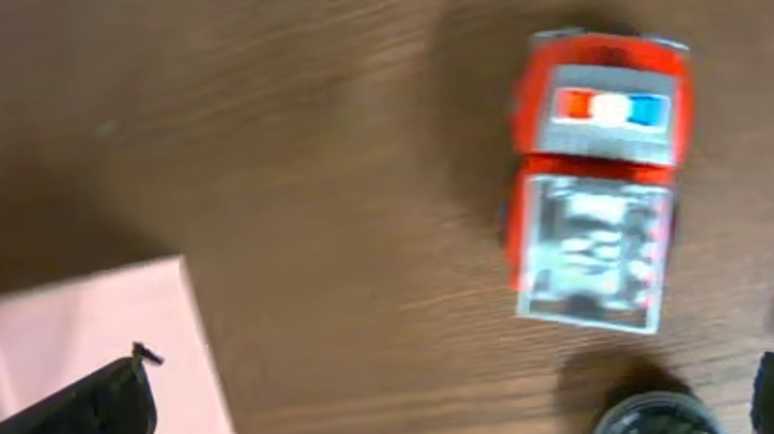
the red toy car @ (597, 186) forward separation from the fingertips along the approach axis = 8.5 cm
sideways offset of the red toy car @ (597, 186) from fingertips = 4.7 cm to the right
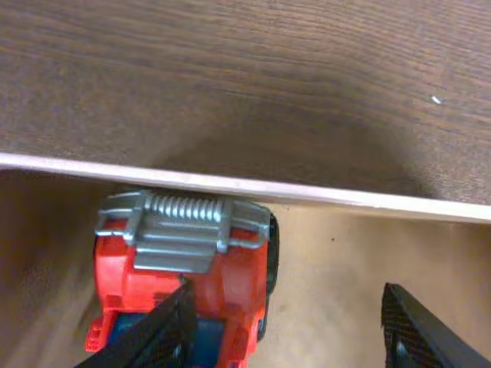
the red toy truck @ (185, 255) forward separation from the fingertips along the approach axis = 1.7 cm
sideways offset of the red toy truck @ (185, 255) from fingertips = 3.1 cm to the left
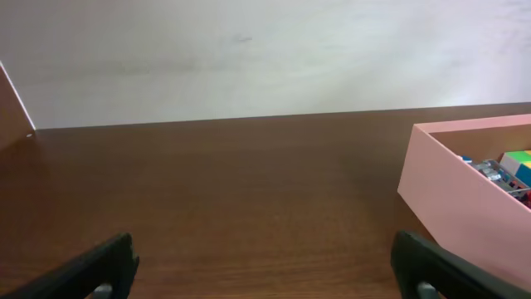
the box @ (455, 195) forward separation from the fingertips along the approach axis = 14.9 cm
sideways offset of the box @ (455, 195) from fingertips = 18.9 cm to the right
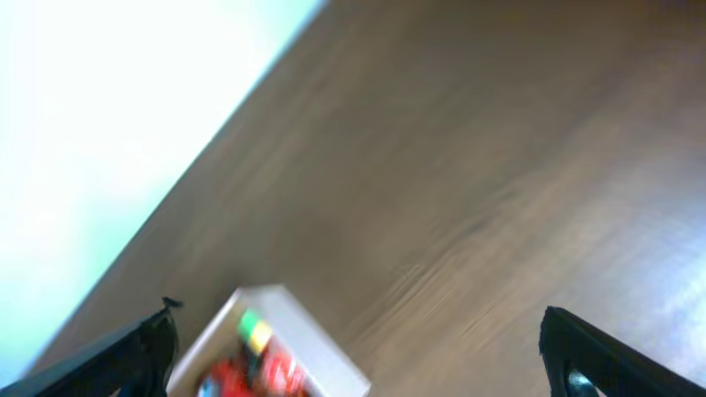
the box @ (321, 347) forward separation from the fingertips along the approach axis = 25.6 cm
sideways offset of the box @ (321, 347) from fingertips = 3.7 cm to the left
